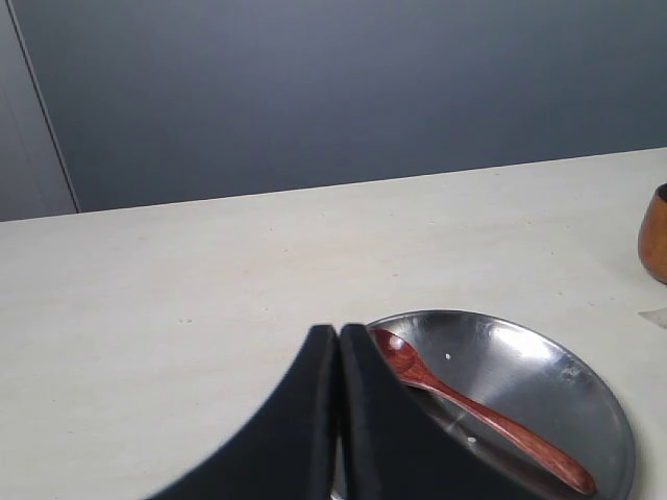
tool tip to the spoon at (469, 407) along axis (m):
0.167
range to the plate at (564, 385) from gripper tips (m):
0.283
Wrist-cam up/down from the gripper's centerline toward the spoon at (469, 407):
down
fingertip-to-spoon at (469, 407) lateral offset (m; use signs: + is left):
-0.086
